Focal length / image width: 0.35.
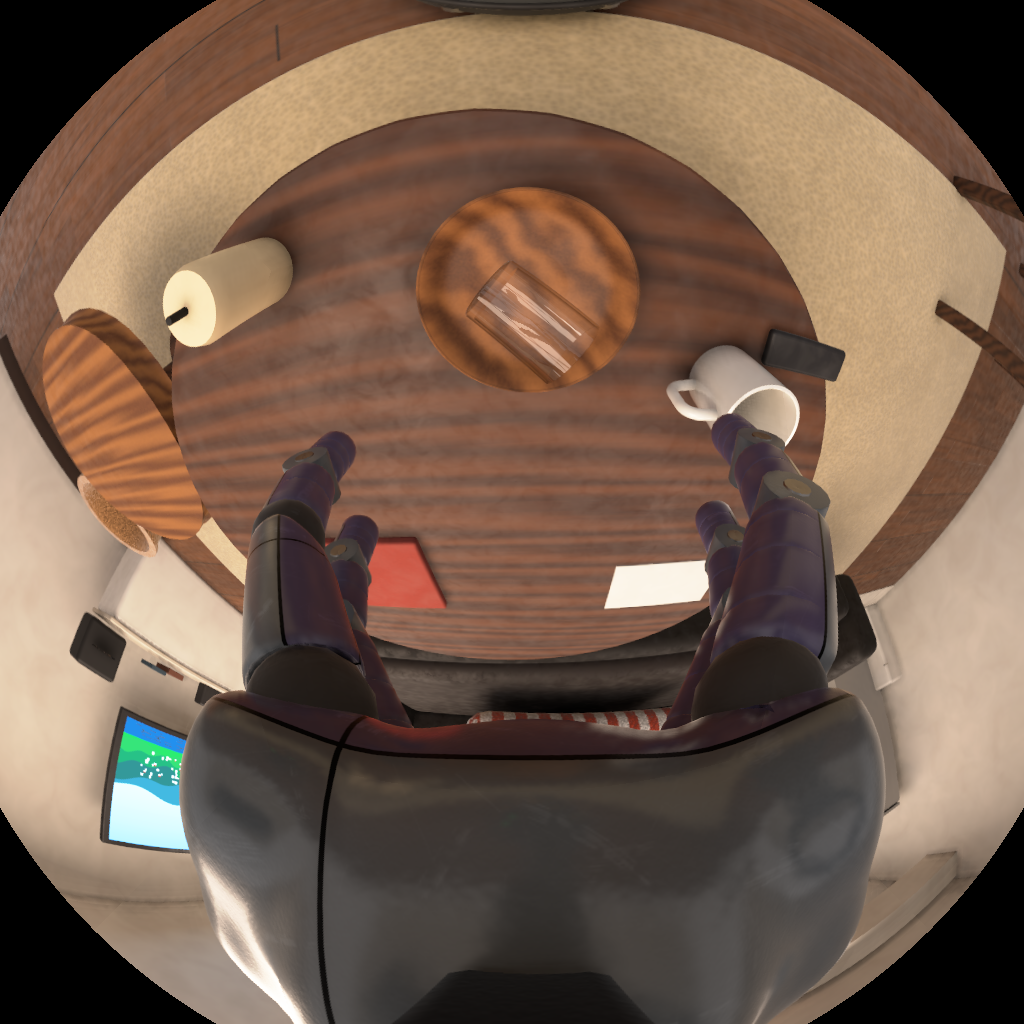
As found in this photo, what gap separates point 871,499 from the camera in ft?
3.418

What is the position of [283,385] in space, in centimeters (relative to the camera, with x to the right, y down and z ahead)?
(-26.8, -14.9, 34.1)

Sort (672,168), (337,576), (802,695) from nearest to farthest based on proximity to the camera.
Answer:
(802,695), (337,576), (672,168)

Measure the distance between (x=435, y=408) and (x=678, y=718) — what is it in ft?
1.197

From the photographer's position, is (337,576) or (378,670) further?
(337,576)

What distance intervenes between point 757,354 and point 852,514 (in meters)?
1.565

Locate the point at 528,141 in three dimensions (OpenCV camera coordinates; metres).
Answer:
(0.013, -0.293, 0.172)

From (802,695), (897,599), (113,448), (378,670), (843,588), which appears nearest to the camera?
(802,695)

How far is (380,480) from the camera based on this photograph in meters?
0.455

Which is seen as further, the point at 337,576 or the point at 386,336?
the point at 386,336

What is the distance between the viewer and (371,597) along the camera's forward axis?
67.3 centimetres

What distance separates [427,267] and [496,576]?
1.633ft

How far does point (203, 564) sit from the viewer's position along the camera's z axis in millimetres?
1636

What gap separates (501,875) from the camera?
0.016 metres

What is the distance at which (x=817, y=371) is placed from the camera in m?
0.285

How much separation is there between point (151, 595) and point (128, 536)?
2.045ft

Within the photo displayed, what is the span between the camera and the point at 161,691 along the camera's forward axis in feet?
4.977

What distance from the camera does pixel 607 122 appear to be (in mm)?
359

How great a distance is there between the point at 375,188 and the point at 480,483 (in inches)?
14.12

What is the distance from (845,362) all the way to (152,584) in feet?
10.909

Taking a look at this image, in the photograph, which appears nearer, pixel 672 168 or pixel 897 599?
pixel 672 168

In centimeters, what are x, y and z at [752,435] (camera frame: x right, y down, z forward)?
(8.6, -2.7, 10.5)

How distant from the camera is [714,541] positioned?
5.17 inches
